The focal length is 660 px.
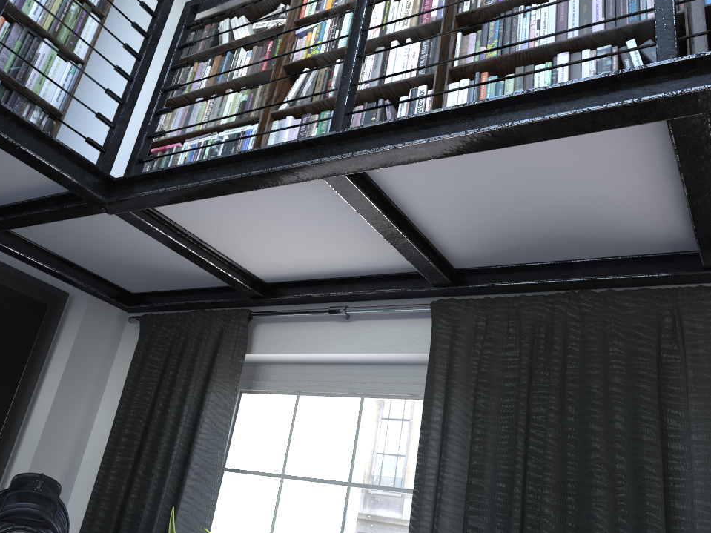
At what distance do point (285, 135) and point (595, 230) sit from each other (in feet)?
4.88

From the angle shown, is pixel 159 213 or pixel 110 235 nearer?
pixel 159 213

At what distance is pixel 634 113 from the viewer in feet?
4.52

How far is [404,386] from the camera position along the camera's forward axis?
2561 millimetres

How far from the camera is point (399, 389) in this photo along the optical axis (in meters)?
2.57

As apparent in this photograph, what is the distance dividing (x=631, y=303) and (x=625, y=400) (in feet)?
0.98

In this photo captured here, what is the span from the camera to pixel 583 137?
1.60 m

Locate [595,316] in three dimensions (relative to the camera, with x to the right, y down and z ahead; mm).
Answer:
(751, 155, 2072)

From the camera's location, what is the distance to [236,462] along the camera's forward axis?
2.85 meters

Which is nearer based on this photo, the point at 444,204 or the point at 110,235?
the point at 444,204

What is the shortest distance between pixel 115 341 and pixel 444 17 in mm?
2216

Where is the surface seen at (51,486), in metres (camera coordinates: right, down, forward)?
(-1.00, 0.73, 2.19)

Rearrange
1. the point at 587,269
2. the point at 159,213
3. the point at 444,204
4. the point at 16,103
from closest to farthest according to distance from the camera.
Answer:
the point at 444,204, the point at 587,269, the point at 159,213, the point at 16,103

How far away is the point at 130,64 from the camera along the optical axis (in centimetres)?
352

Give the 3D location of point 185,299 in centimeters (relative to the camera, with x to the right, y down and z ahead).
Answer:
(-82, 16, 315)

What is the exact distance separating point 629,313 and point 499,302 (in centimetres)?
42

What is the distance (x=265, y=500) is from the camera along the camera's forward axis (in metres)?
2.70

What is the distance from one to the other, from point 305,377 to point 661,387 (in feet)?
4.69

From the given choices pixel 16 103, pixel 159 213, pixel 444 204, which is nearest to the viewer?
pixel 444 204

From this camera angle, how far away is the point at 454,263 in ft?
7.85

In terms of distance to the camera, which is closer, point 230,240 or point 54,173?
point 54,173

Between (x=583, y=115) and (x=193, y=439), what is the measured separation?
203 cm

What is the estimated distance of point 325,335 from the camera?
2709mm
